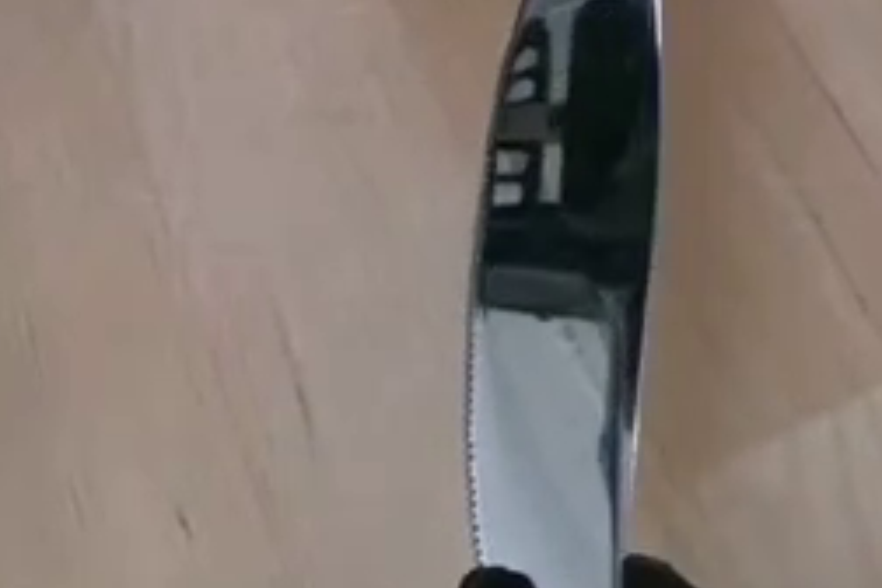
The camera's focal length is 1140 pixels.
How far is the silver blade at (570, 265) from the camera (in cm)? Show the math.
True span ≈ 1.6 cm
Opposite edges: (478, 257), (649, 272)
Span in pixels = √((649 − 478)² + (272 − 257)²) = 172 px
Distance = focal length × true span / span in pixels = 1140 × 1.6 / 172 = 10.6 cm
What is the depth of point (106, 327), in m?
0.181
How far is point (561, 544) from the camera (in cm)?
9.9
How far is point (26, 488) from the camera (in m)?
0.179
